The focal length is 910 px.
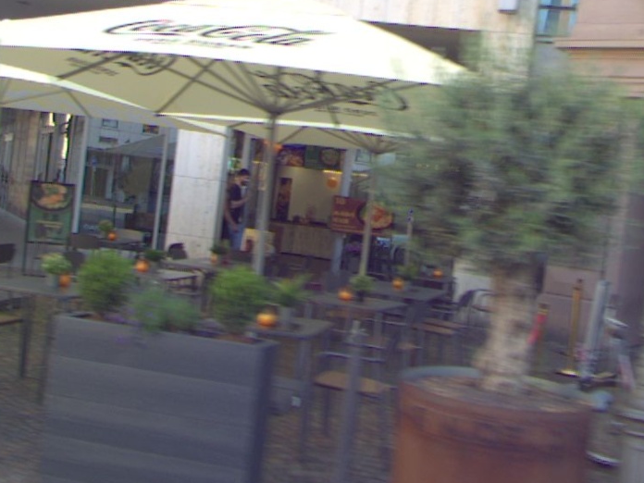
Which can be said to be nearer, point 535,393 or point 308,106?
point 535,393

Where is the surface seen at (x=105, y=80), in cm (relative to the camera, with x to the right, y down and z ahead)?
(-187, -135, 791)

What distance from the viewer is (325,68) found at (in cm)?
508

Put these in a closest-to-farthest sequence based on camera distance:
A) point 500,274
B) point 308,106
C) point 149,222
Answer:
point 500,274 → point 308,106 → point 149,222

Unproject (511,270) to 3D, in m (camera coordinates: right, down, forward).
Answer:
(0.84, 0.12, 4.04)

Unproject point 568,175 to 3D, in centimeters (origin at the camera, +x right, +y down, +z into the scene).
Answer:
(104, -27, 384)

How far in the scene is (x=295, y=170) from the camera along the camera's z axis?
87.3 feet

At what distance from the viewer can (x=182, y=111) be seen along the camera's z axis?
9291 millimetres

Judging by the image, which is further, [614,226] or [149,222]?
[149,222]

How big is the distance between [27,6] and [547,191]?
46.0ft

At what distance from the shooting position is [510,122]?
3886mm

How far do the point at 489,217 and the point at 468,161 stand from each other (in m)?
0.43

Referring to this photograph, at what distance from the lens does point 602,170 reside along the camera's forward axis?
13.3 feet

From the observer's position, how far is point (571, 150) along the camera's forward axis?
3.80 m

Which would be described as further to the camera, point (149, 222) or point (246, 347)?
point (149, 222)

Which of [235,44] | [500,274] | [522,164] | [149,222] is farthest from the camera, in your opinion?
[149,222]

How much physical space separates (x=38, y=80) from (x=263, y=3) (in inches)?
91.6

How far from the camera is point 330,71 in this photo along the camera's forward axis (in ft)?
16.6

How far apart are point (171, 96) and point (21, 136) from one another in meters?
18.5

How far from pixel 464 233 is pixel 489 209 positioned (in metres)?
0.18

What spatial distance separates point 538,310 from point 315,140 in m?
8.71

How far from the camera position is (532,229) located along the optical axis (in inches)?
155

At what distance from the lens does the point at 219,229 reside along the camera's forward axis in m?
14.2
